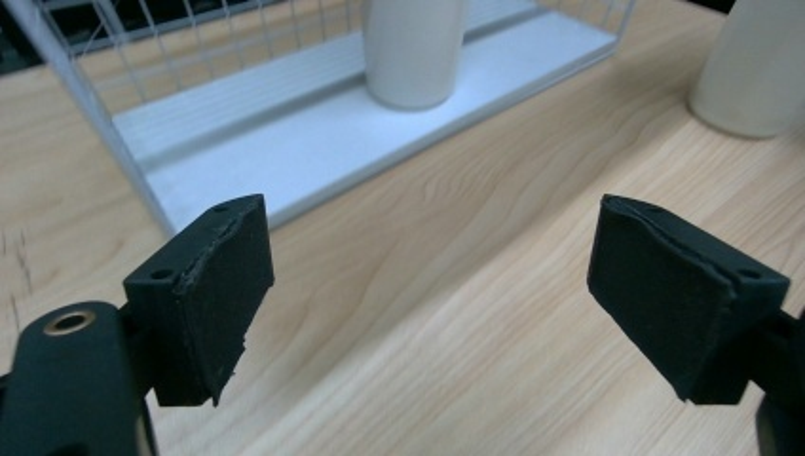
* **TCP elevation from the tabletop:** 10.1 centimeters
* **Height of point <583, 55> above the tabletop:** 1.6 centimeters
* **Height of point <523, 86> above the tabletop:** 1.6 centimeters
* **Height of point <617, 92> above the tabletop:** 0.0 centimeters
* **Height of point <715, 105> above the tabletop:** 1.8 centimeters
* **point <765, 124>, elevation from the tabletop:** 1.6 centimeters
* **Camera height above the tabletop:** 18.8 centimeters
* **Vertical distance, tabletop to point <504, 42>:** 1.7 centimeters
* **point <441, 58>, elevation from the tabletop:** 5.6 centimeters
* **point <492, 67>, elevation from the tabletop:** 1.7 centimeters
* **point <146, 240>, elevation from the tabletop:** 0.0 centimeters
